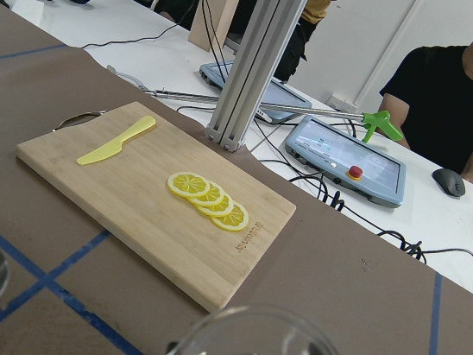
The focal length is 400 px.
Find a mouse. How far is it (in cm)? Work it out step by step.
Location: (449, 180)
Edge pixels: (439, 169), (462, 195)
Span in pixels = √((462 - 439)² + (195 - 169)²) = 35 px
Actual span ≈ 9.1 cm
Depth = focal length · actual span / span in pixels = 400 · 9.1 / 35 = 104.0 cm
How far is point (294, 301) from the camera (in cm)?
48.1
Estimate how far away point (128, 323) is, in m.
0.392
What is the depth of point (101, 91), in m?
0.723
